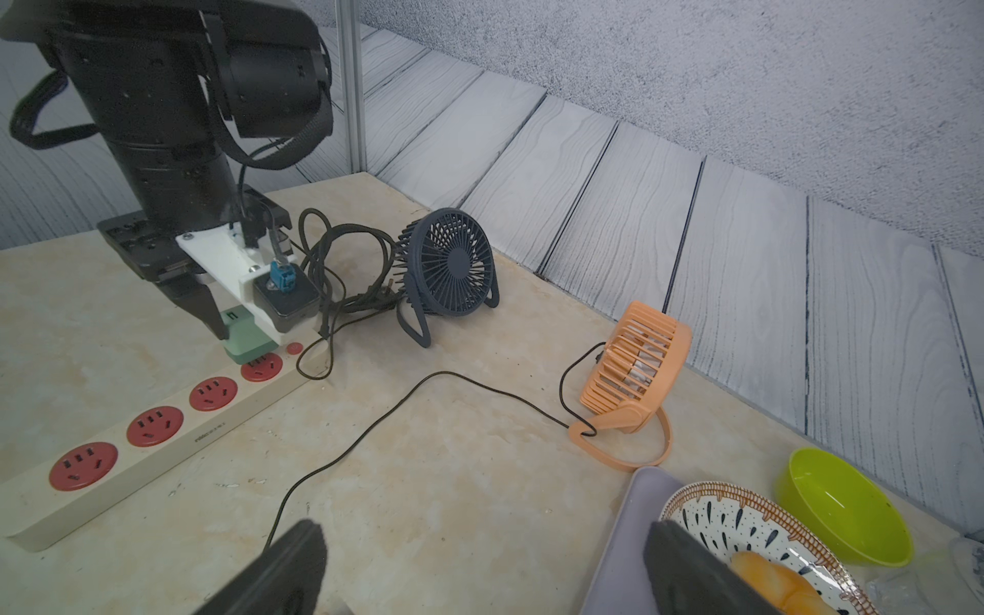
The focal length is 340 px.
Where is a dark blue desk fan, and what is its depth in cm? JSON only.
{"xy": [447, 262], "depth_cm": 42.1}
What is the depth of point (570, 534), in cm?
32.3
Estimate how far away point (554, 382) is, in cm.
44.6
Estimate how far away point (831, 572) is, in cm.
31.1
